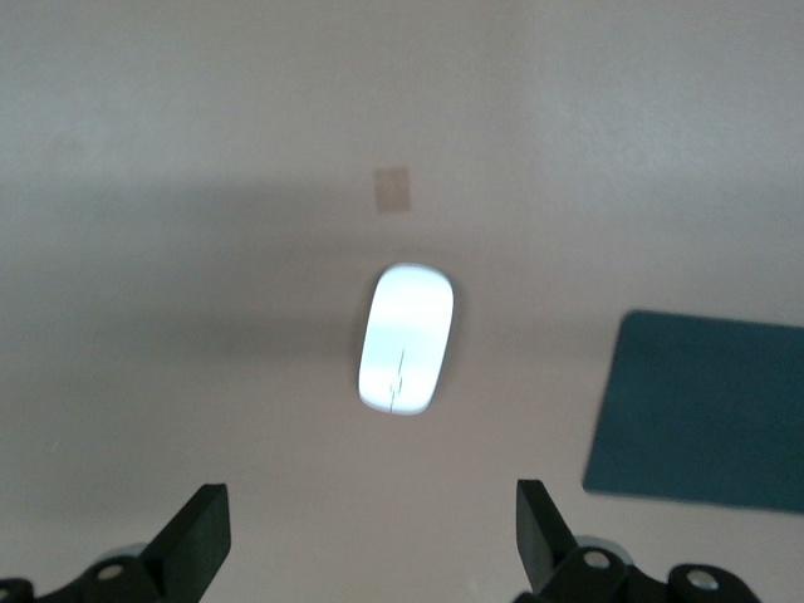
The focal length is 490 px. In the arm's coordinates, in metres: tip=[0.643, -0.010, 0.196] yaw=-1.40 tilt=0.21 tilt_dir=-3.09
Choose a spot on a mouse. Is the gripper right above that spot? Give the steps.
Mouse: pixel (408, 325)
Where the gripper would land: (397, 312)
Offset right in the picture ≈ 0.008 m
Offset up in the picture ≈ -0.010 m
Picture right, in the arm's axes = (cos(yaw), sin(yaw)) = (cos(-1.40), sin(-1.40)) = (0.170, -0.985)
Picture up, in the arm's axes = (-sin(yaw), cos(yaw)) = (0.985, 0.170)
Move = offset right * picture right + offset up * picture up = 0.008 * (0.170, -0.985) + (-0.010) * (0.985, 0.170) = (-0.008, -0.010) m
New position = tip + move = (0.643, -0.010) + (-0.008, -0.010) = (0.635, -0.020) m
Distance to move = sqrt((-0.008)^2 + (-0.010)^2) = 0.013 m
Lined up (within 0.02 m)? 0.013 < 0.02, so yes
